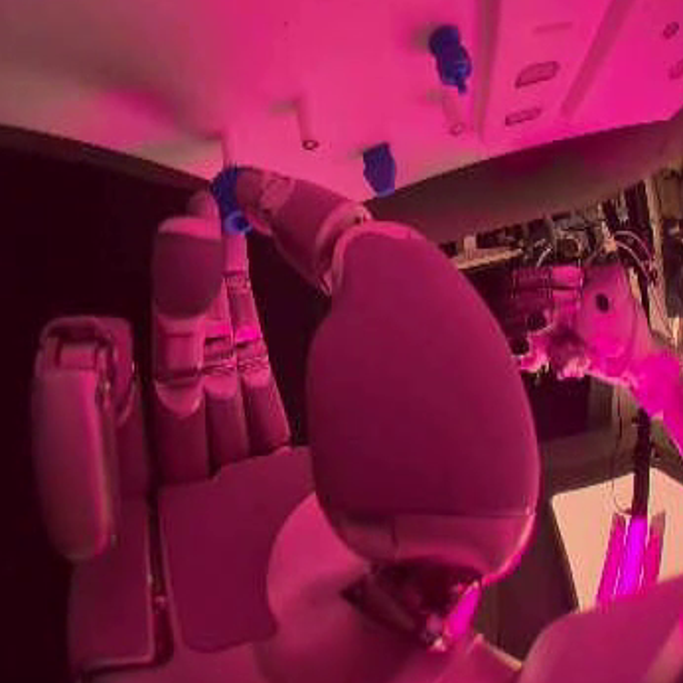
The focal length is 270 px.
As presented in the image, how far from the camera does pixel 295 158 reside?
144 millimetres

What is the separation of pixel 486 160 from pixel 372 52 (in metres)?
0.161

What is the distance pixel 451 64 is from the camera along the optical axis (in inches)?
2.91

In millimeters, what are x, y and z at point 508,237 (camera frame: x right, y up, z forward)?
(967, 433, 1324)

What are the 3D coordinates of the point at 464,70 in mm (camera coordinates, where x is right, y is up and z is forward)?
(51, 79, 75)

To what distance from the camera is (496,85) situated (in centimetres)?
9.2

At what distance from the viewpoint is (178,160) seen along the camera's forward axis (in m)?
0.111

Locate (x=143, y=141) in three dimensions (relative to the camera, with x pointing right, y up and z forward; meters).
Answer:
(-0.091, 0.074, 0.085)

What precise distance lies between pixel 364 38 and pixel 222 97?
0.060 meters

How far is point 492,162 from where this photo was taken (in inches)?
7.60

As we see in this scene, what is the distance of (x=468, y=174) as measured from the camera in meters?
0.215

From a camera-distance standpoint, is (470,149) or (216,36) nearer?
(216,36)

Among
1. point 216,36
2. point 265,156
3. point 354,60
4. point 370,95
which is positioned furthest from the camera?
point 265,156

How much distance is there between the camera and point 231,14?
0.049 m

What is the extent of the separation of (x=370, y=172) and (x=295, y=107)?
0.211ft

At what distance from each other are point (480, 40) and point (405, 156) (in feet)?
0.314

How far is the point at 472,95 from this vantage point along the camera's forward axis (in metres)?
0.109

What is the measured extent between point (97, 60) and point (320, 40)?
0.259ft

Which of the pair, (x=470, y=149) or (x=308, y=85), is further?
(x=470, y=149)

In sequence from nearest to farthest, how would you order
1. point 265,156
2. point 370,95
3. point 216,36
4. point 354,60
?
point 216,36 < point 354,60 < point 370,95 < point 265,156

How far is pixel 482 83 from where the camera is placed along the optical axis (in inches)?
3.80

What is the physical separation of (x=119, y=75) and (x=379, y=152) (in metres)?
0.142

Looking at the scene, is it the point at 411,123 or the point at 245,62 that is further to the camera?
the point at 411,123
